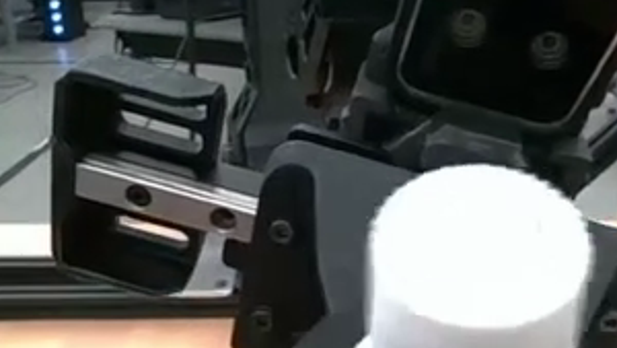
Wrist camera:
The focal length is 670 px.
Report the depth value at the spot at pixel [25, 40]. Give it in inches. About 213.8 inches.
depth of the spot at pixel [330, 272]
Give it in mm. Roughly 122 millimetres from the viewpoint.
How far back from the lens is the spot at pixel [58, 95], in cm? Roughly 15.1 centimetres.
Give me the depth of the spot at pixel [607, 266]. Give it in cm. Its depth is about 12.9 centimetres.
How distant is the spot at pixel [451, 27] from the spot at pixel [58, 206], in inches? Around 3.9 inches.
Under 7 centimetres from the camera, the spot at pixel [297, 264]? no
